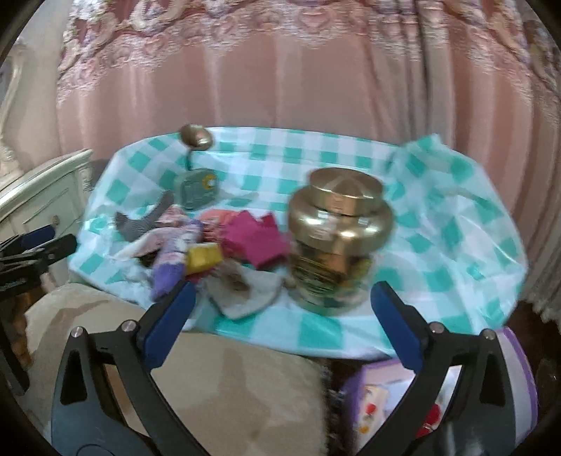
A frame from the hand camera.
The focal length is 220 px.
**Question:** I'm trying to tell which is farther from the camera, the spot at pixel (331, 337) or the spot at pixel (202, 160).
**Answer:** The spot at pixel (202, 160).

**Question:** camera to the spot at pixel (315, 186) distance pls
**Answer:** Roughly 221 mm.

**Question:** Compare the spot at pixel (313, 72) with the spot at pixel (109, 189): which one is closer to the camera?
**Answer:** The spot at pixel (109, 189).

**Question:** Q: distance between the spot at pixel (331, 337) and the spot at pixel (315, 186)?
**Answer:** Roughly 182 mm.

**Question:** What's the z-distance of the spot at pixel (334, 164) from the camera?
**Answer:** Roughly 641 mm.

